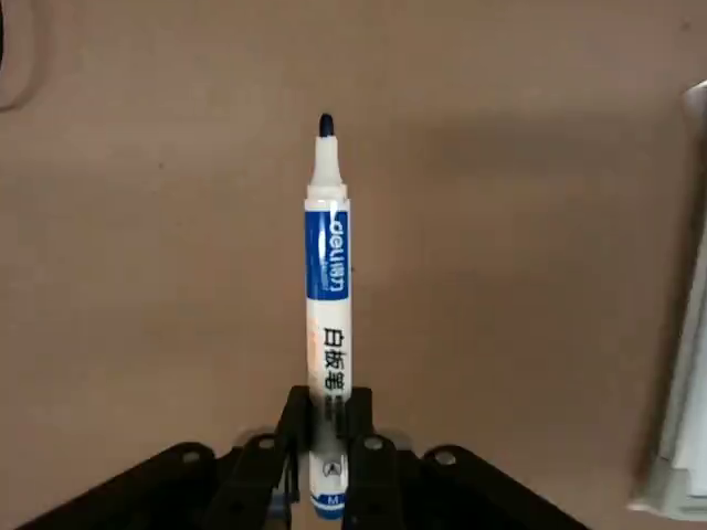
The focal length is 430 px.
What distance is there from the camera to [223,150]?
0.804ft

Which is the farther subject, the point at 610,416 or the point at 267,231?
the point at 610,416

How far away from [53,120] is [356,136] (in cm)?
17.2

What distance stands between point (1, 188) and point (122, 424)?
0.559 feet

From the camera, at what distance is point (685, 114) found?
0.237 metres

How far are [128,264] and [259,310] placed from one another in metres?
0.085

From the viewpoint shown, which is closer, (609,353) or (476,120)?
(476,120)

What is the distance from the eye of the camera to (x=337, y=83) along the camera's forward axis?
9.21 inches

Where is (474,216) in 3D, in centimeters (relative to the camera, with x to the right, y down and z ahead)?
(7.1, -3.2, 25.5)

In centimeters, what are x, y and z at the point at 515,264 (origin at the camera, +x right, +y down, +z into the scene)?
(9.8, -0.4, 26.3)

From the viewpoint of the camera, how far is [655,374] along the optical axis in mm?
284

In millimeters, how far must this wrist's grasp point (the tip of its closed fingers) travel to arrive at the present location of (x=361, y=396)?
22

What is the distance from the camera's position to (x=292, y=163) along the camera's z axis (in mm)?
247

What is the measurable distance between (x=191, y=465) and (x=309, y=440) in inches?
1.91

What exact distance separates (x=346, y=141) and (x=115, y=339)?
19.7 centimetres

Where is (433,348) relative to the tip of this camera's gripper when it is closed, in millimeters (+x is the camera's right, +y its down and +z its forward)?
(59, 0, 124)

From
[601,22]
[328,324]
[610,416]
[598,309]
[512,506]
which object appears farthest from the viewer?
[610,416]

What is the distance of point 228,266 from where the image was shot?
26.4 cm

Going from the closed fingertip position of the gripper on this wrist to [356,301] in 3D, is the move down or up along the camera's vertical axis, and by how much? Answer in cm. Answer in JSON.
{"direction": "up", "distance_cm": 3.1}

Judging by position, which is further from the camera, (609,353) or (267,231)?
(609,353)

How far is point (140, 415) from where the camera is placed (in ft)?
0.973

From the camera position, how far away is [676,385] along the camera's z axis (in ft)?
0.939

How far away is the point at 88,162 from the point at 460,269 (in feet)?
0.751

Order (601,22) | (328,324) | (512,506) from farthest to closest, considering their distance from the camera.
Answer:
(601,22) → (328,324) → (512,506)

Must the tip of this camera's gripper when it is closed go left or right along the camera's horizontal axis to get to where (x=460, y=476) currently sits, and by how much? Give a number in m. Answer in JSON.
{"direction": "right", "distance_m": 0.032}

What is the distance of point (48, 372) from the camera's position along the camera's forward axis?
28.8 centimetres

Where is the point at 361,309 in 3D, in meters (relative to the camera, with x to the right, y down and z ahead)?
(0.004, 0.024, 0.272)
